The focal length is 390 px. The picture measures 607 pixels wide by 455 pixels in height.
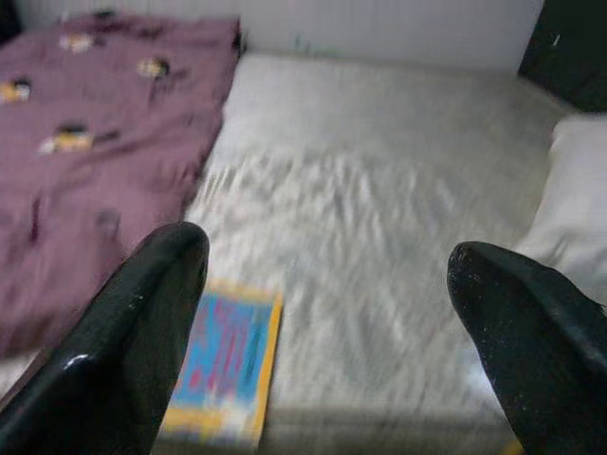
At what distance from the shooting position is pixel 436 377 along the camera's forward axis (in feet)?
1.323

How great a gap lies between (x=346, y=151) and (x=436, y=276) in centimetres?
38.5

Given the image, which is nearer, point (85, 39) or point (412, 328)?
point (412, 328)

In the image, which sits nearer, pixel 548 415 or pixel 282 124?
pixel 548 415

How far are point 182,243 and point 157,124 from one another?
2.582 ft

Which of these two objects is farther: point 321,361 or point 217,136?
point 217,136

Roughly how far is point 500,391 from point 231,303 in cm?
39.2

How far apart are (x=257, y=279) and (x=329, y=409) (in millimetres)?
189

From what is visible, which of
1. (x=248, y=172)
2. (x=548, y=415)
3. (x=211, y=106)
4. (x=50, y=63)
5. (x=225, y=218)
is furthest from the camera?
(x=50, y=63)

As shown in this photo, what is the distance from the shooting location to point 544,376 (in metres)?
0.065

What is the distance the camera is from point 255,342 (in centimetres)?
41.1

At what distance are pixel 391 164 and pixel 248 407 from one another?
575 mm

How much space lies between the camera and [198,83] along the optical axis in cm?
102.8

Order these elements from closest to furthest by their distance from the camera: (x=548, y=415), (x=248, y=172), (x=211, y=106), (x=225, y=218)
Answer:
1. (x=548, y=415)
2. (x=225, y=218)
3. (x=248, y=172)
4. (x=211, y=106)

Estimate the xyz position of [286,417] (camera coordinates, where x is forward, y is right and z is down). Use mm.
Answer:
(362, -19, 180)

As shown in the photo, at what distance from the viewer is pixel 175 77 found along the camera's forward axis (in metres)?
1.063

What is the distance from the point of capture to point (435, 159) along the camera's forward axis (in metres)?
0.826

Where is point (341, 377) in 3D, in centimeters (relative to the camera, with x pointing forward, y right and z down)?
(39.6, 3.6, 15.5)

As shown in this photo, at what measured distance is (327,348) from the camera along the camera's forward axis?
0.422 meters

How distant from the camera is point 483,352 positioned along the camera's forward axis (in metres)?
0.086

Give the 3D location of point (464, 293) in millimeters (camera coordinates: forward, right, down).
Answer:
(94, 39, 16)

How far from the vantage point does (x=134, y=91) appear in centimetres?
93.4

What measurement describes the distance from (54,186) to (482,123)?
1.005 meters
